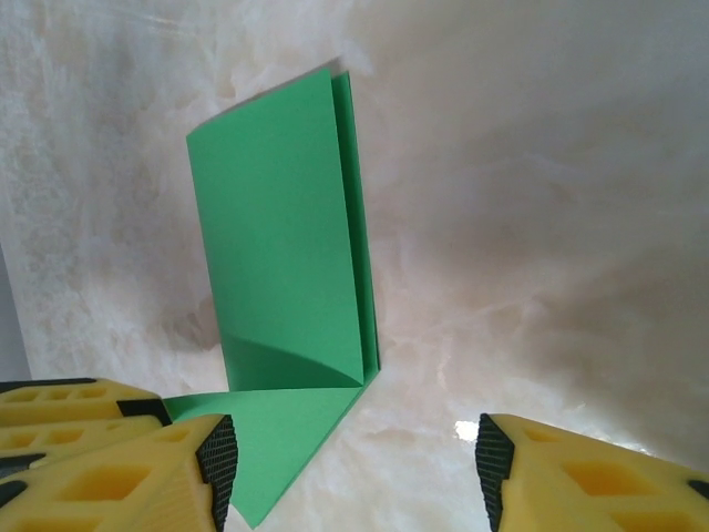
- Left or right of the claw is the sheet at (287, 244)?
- Left
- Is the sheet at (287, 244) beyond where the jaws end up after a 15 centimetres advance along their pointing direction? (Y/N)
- N
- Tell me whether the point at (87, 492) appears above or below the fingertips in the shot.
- Below
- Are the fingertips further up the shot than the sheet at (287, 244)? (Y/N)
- N
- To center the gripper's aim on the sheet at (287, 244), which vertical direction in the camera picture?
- Up
